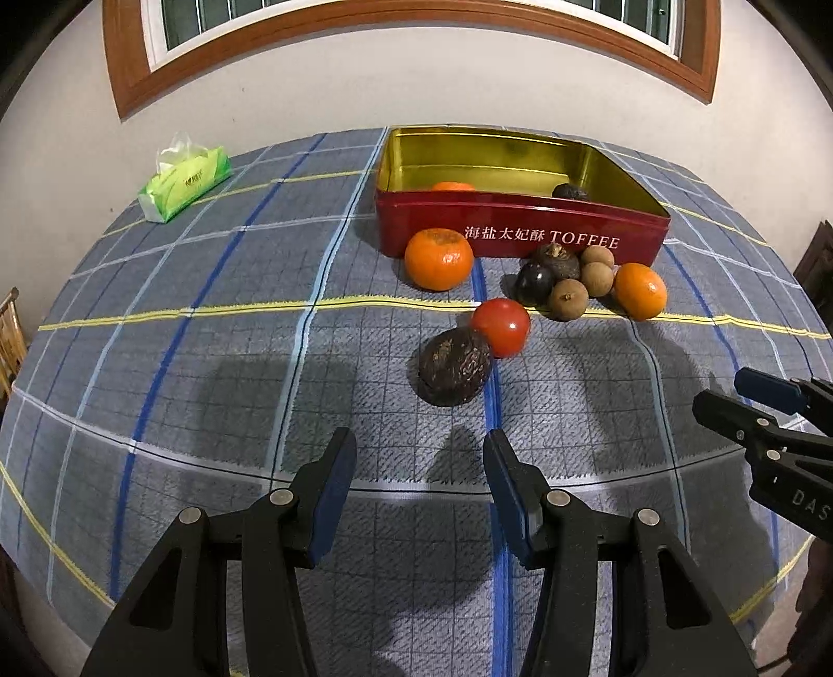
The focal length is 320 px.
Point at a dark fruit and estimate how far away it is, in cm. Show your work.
Location: (455, 363)
Edges: (455, 328), (455, 405)
Size in pixels = 405 - 328 = 77 px
Real size ~ 3.5 cm
Depth = focal length * real size / size in pixels = 320 * 3.5 / 77 = 14.5 cm
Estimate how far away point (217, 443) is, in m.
0.14
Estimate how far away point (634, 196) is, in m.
0.23
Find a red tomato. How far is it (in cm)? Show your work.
Location: (501, 318)
Edges: (485, 301), (521, 348)
Size in pixels = sqrt((521 - 485)**2 + (348 - 301)**2) = 59 px
Real size ~ 3.0 cm
Depth = focal length * real size / size in pixels = 320 * 3.0 / 59 = 16.3 cm
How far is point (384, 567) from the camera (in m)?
0.11
